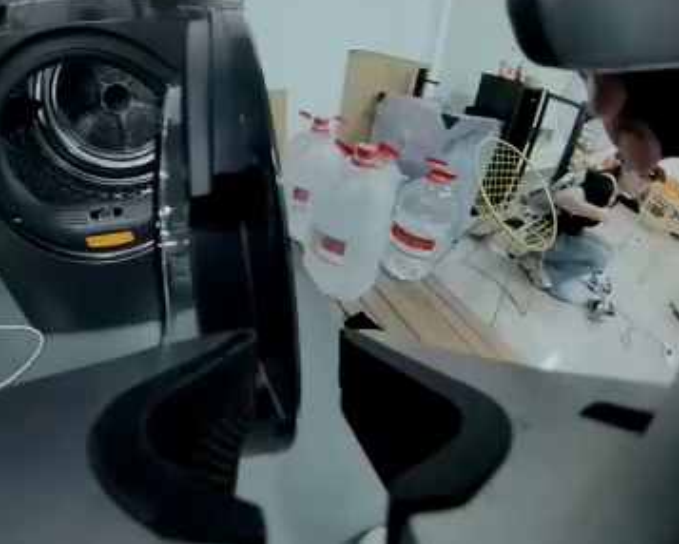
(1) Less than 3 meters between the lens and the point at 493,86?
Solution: yes
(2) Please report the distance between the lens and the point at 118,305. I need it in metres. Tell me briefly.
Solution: Close to 0.615 meters.
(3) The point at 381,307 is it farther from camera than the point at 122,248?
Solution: yes
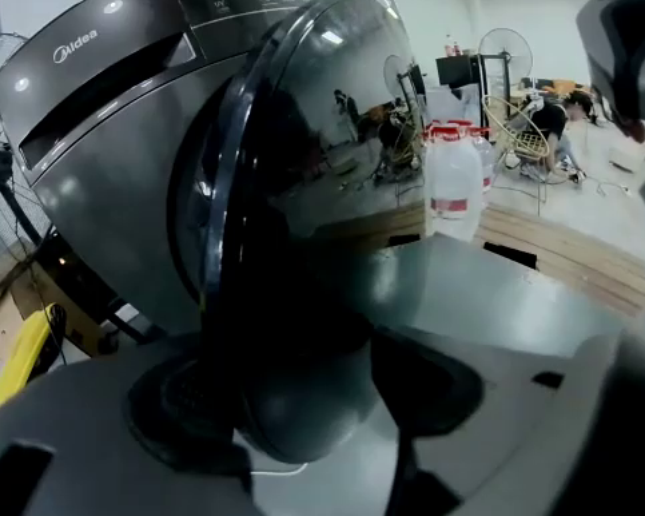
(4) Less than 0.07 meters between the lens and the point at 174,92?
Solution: no
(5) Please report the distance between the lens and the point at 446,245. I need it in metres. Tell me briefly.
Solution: Close to 0.762 meters.
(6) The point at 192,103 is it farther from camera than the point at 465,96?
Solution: no
